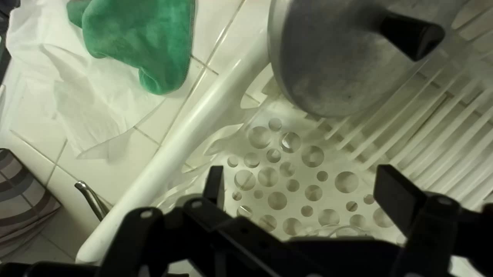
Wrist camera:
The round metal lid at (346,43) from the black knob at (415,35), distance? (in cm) Estimated: 3.7 centimetres.
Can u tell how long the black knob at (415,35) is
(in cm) 3.4 centimetres, roughly.
